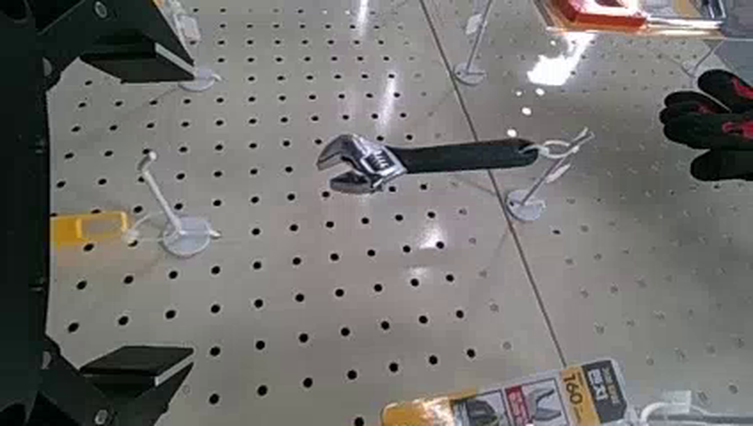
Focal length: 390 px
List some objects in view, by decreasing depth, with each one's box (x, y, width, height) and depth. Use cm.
1. white pegboard hook: [453, 0, 42, 85], 42.6 cm
2. white pegboard hook: [179, 66, 43, 26], 36.9 cm
3. white pegboard hook: [504, 128, 91, 94], 34.4 cm
4. black red glove: [661, 69, 92, 112], 29.6 cm
5. white pegboard hook: [128, 151, 92, 106], 28.4 cm
6. black adjustable wrench: [318, 135, 220, 58], 23.3 cm

